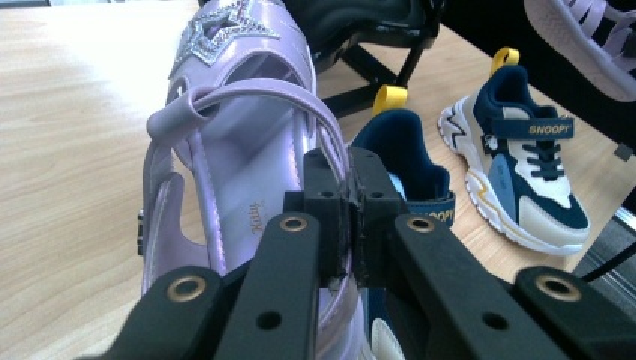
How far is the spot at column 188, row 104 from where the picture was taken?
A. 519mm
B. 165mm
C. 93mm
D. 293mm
C. 93mm
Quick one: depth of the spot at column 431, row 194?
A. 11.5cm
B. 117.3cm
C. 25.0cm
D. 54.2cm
C. 25.0cm
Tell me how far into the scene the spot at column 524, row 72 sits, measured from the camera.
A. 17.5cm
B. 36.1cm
B. 36.1cm
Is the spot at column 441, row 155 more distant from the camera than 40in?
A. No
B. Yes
A. No
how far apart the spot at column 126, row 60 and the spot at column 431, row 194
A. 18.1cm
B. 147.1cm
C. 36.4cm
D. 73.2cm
C. 36.4cm
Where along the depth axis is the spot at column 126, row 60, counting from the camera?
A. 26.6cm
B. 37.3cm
B. 37.3cm
